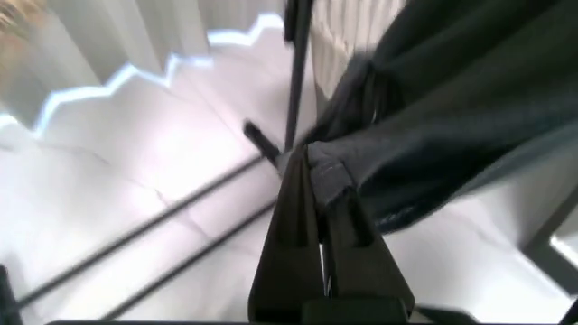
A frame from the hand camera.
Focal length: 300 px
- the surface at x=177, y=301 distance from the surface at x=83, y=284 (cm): 21.7
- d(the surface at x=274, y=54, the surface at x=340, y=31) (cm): 46.5
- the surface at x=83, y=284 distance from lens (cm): 66.3
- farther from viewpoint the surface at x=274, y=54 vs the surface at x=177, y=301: surface at x=274, y=54
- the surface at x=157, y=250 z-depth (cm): 71.3
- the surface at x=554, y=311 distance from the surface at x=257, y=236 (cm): 75.6
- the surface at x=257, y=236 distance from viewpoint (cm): 75.3
